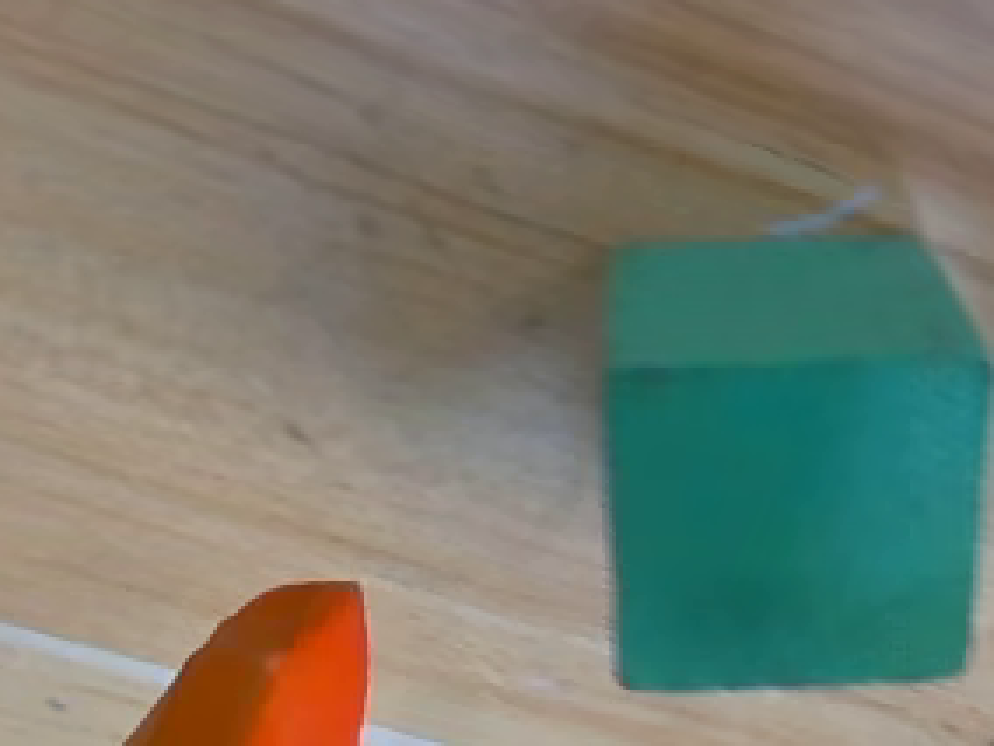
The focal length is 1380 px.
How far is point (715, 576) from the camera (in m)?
0.149
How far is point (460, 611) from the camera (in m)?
0.199
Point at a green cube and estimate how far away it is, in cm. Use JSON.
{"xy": [792, 464], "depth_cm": 14.3}
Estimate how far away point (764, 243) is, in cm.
17.1
